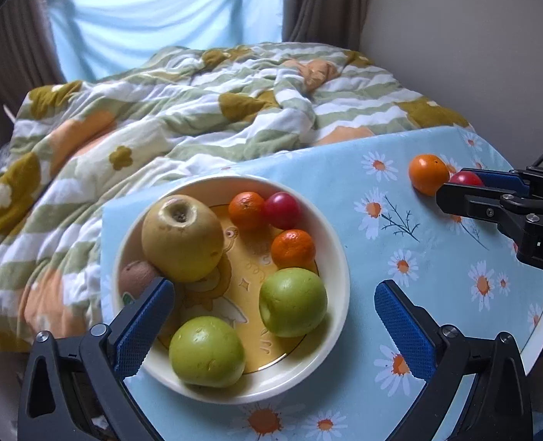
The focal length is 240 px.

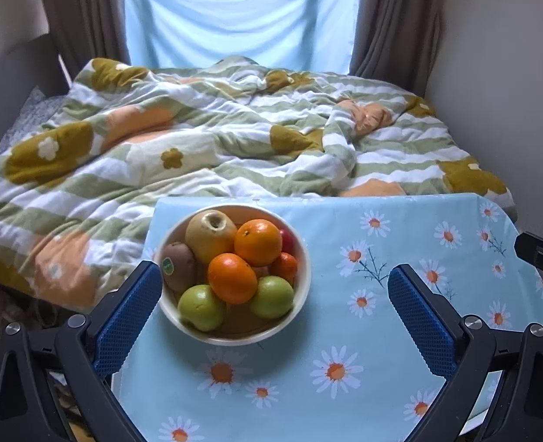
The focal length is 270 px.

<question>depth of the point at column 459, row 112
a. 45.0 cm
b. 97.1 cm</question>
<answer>b</answer>
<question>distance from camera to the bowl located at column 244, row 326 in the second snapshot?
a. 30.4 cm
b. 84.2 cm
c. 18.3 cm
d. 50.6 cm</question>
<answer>a</answer>
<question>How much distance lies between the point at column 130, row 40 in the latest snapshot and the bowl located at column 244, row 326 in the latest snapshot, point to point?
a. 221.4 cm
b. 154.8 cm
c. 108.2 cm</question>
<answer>b</answer>
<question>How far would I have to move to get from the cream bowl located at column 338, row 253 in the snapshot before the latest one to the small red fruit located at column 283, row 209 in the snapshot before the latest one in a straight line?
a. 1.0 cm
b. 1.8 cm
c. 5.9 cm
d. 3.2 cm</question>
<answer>c</answer>
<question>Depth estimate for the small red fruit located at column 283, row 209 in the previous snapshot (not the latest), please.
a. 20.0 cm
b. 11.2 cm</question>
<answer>a</answer>
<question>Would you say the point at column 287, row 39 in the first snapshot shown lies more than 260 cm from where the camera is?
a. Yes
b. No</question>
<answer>b</answer>
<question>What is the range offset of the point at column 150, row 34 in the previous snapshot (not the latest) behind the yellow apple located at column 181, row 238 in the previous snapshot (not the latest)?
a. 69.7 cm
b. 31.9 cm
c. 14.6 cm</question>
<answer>a</answer>
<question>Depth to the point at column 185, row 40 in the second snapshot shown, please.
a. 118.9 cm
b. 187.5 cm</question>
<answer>a</answer>
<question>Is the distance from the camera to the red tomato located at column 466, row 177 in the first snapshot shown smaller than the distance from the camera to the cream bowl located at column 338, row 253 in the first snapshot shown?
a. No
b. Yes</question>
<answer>b</answer>
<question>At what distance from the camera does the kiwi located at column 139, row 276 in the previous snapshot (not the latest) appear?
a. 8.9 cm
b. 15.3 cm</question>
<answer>b</answer>
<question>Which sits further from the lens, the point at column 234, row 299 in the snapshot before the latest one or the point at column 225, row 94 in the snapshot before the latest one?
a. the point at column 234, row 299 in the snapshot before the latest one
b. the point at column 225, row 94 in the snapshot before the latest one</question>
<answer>b</answer>
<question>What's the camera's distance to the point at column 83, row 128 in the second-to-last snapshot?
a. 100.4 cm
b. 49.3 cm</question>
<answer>b</answer>
